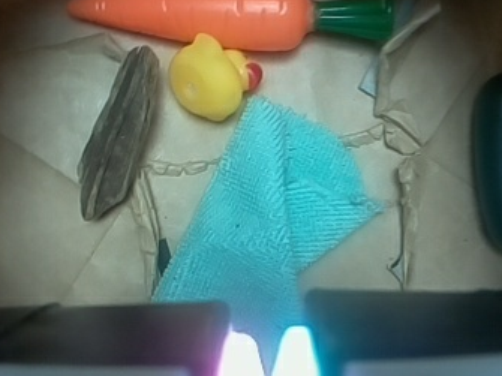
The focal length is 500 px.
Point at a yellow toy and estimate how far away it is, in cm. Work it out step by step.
Location: (209, 77)
Opposite edges: (176, 54), (240, 100)
Size in the image = sqrt((240 - 176)^2 + (100 - 54)^2) = 79 px
Actual size ≈ 3.0 cm
Depth = focal length * actual size / size in the image = 500 * 3.0 / 79 = 19.0 cm
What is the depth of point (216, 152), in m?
0.202
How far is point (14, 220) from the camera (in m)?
0.195
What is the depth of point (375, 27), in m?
0.184
